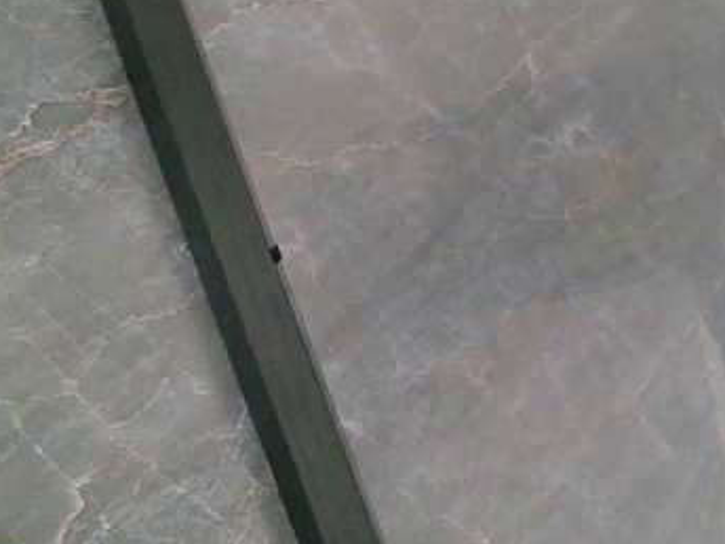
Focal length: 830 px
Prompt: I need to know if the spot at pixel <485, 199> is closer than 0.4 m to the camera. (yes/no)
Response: Yes

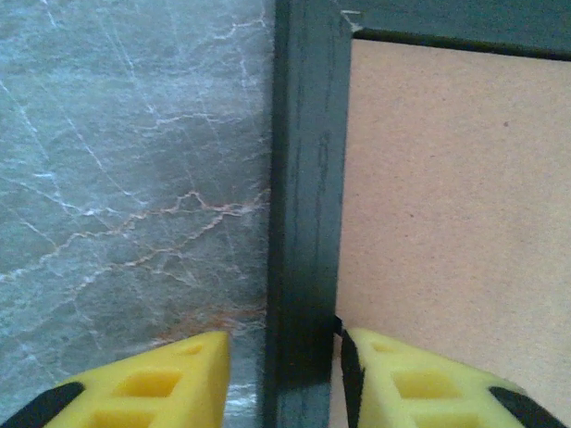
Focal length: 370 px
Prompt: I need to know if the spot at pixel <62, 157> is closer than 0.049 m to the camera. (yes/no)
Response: No

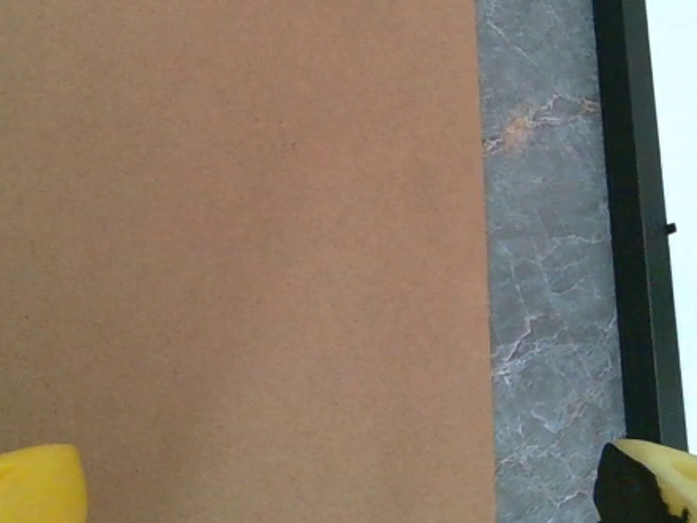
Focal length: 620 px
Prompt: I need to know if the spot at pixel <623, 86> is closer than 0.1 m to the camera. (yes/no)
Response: No

